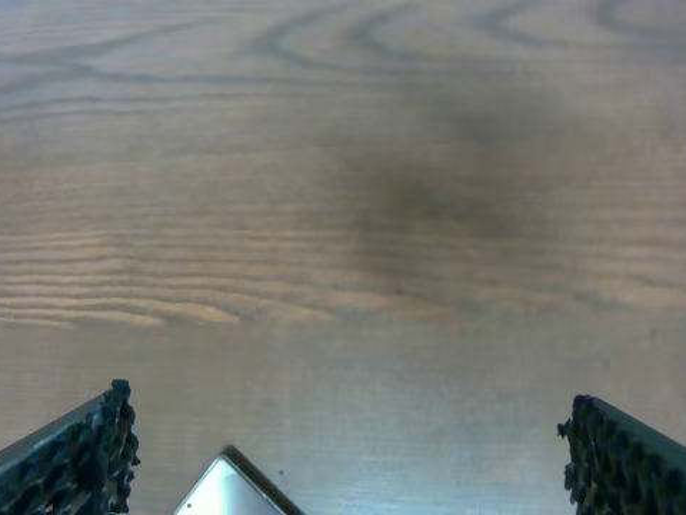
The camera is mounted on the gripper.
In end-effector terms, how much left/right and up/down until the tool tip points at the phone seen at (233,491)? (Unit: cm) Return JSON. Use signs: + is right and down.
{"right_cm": -8.5, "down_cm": 20.3}
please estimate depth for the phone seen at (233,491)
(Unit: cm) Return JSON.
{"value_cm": 30.8}
